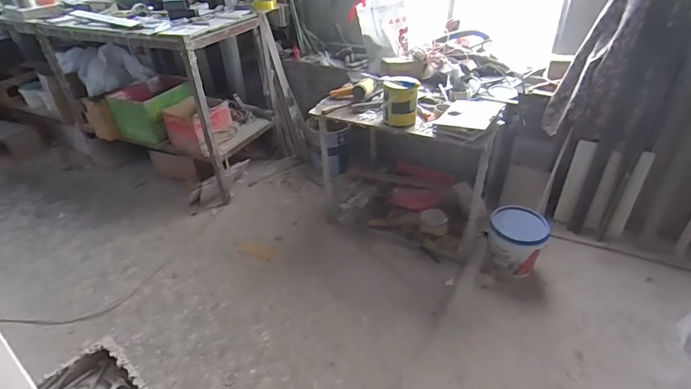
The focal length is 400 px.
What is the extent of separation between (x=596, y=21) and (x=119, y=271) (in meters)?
2.745

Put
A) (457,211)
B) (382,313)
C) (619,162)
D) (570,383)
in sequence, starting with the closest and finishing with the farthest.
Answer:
1. (570,383)
2. (382,313)
3. (619,162)
4. (457,211)

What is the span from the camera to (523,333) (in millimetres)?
1741

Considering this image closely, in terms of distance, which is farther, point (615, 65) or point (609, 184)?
point (609, 184)

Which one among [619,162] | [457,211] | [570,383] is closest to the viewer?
[570,383]

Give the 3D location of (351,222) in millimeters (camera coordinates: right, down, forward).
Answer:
(34, 164, 2328)

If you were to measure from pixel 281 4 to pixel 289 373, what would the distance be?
2.216 meters

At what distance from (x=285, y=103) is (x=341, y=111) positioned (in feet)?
3.428

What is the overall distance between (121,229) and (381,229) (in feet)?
5.008

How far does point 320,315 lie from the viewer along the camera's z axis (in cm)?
186.1

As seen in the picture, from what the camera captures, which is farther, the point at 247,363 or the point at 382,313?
the point at 382,313

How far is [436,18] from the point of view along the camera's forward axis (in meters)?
2.197

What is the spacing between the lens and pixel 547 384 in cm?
159.9

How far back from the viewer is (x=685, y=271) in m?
1.907

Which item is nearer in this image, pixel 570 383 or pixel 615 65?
pixel 570 383

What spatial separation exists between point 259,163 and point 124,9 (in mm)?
1211

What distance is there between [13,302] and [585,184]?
3.059m

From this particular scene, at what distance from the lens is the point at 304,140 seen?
9.439ft

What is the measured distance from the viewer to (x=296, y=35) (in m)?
2.706

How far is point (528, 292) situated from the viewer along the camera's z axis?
1941 mm

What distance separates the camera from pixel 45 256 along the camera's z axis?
208.5 centimetres

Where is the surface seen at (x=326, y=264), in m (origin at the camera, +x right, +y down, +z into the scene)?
(-0.095, 0.357, 2.025)

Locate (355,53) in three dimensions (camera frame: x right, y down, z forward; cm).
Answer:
(6.9, -93.5, 262.5)
